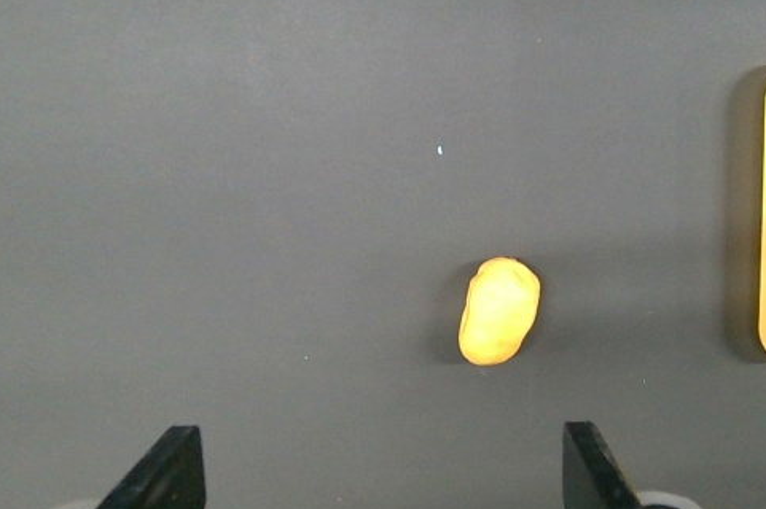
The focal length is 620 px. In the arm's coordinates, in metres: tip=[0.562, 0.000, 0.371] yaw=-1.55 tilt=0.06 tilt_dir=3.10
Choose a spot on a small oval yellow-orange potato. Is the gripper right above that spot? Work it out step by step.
Small oval yellow-orange potato: pixel (502, 303)
Spot straight below the gripper: (413, 237)
Error right in the picture ≈ 0.071 m
Error up in the picture ≈ -0.046 m
Picture right, in the arm's axes = (cos(yaw), sin(yaw)) = (cos(-1.55), sin(-1.55)) = (0.021, -1.000)
Picture up, in the arm's axes = (-sin(yaw), cos(yaw)) = (1.000, 0.021)
Move = error right · picture right + error up · picture up = 0.071 · (0.021, -1.000) + (-0.046) · (1.000, 0.021) = (-0.045, -0.072) m
Goal = tip + move = (0.562, 0.000) + (-0.045, -0.072) = (0.517, -0.072) m
Distance to move = √((-0.045)² + (-0.072)²) = 0.085 m
Lined up (within 0.02 m)? 0.085 ≥ 0.02, so no
